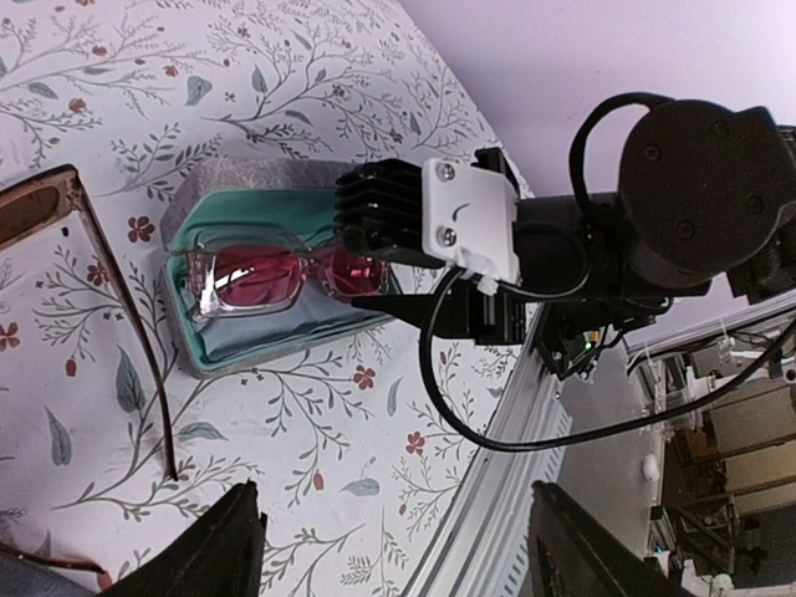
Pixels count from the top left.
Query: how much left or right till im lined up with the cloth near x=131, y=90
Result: Something like 17.2 centimetres to the left.
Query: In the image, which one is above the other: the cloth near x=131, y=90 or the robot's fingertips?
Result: The cloth near x=131, y=90 appears above the robot's fingertips in the image.
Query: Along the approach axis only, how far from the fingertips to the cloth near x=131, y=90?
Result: Around 18.9 centimetres to go.
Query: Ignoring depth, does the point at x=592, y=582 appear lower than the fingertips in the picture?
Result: Yes.
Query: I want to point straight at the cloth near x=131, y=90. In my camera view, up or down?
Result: That's a move up.
